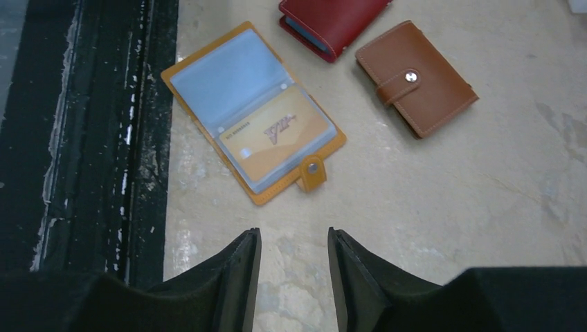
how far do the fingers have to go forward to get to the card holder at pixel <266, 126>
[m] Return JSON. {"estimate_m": 0.144}
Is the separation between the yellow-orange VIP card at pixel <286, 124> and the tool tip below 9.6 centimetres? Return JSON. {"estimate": false}
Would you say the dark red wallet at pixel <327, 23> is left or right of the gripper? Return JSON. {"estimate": "right"}
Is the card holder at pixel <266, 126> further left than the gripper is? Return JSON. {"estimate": true}
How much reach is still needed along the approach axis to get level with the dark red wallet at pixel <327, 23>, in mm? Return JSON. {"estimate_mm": 222}
